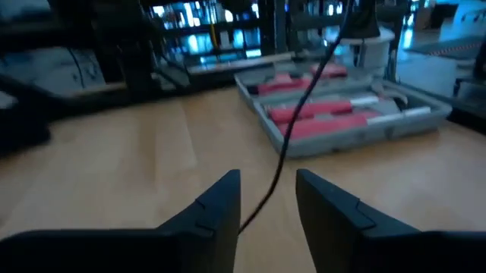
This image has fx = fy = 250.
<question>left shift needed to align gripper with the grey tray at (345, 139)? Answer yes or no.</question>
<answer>No.</answer>
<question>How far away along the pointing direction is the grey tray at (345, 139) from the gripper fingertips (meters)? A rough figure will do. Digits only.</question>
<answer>0.14</answer>
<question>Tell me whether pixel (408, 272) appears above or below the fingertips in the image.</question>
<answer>Below.</answer>
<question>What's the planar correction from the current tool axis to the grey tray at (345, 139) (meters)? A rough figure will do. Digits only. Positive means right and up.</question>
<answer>[0.09, -0.04]</answer>
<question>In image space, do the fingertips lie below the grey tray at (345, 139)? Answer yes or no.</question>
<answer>Yes.</answer>
